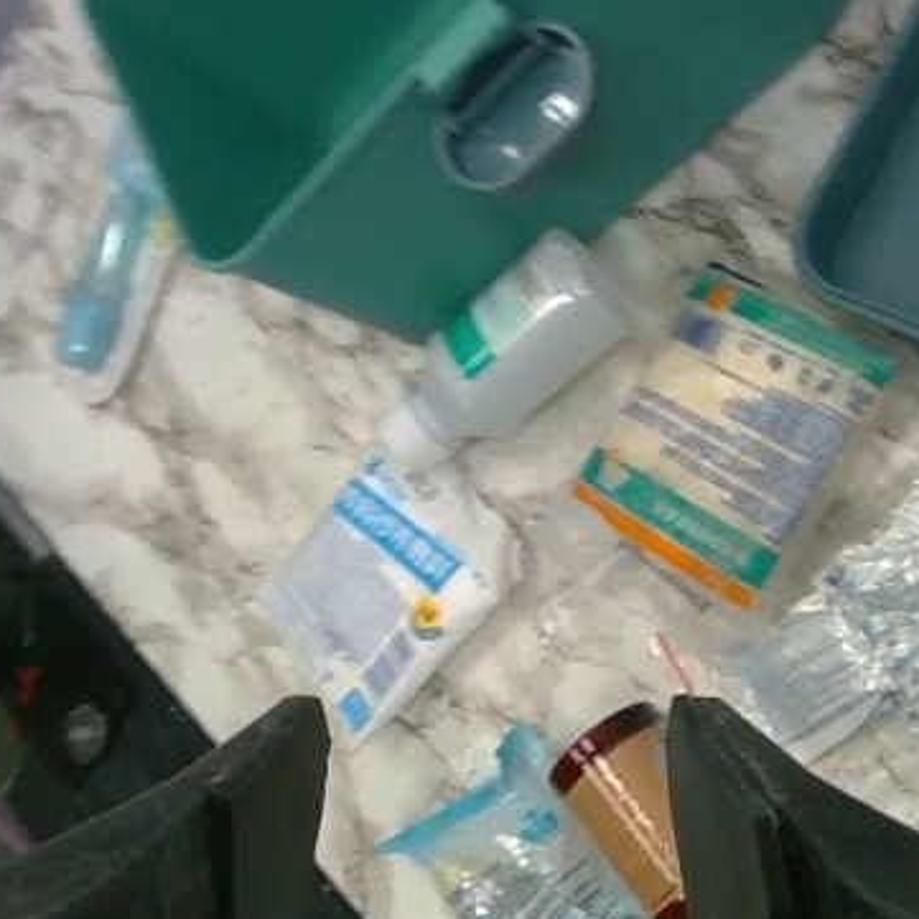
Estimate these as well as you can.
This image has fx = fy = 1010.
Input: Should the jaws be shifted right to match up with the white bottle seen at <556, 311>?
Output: Yes.
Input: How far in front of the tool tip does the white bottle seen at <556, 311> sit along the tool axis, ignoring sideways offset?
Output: 8.1 in.
